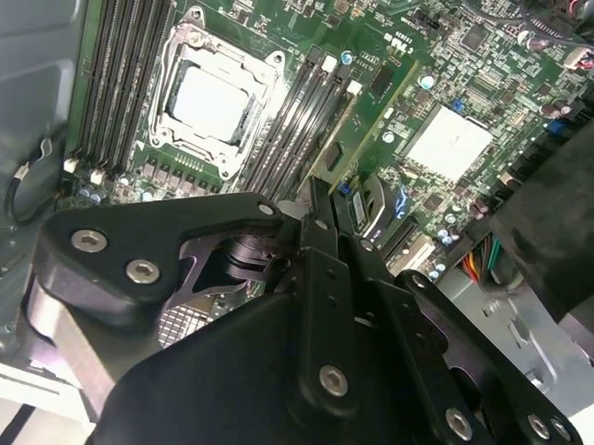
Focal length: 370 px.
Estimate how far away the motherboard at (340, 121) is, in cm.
25.9
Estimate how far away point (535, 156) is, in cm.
25.5
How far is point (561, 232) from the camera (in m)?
0.209
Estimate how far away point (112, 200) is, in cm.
30.5
